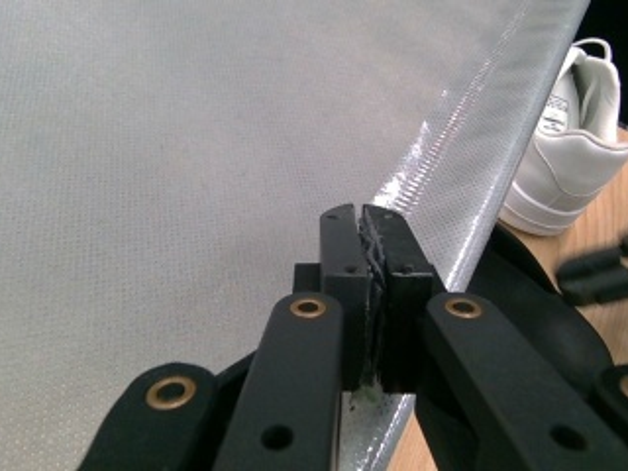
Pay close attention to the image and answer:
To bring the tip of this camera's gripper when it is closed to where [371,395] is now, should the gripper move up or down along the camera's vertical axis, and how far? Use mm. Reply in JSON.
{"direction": "down", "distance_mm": 30}

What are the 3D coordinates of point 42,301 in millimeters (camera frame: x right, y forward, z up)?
(-64, 100, -15)

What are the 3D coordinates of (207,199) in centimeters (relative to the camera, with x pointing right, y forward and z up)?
(-3.0, 12.0, 1.0)

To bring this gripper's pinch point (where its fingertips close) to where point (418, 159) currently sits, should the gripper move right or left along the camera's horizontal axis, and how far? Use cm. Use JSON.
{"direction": "right", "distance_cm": 2.4}

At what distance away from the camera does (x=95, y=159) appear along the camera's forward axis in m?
0.12

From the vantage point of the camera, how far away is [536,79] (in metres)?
0.16

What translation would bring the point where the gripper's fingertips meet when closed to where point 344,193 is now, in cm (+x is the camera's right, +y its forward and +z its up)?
(-0.1, 1.4, 1.4)

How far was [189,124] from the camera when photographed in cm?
12.9

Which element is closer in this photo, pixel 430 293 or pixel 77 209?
pixel 430 293

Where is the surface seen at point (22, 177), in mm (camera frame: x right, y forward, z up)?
(-77, 112, 15)

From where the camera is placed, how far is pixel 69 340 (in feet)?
0.32

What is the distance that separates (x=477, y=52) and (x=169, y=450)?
0.18 meters

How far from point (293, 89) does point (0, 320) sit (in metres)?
0.10

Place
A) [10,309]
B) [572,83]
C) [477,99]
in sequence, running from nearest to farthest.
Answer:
[10,309], [477,99], [572,83]

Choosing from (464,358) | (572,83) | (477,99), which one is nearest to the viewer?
(464,358)

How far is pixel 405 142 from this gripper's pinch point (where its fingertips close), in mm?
50

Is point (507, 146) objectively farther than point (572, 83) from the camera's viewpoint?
No

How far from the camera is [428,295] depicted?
0.08 m

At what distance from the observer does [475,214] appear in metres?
0.12

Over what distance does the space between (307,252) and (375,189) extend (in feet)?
0.11

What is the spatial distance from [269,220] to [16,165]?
0.07 metres

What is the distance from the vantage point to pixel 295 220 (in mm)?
121

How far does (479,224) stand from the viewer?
4.65 inches

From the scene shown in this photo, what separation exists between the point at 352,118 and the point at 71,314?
0.10m

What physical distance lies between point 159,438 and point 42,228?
0.264ft

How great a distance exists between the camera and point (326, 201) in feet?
0.41

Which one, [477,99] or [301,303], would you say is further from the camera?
[477,99]
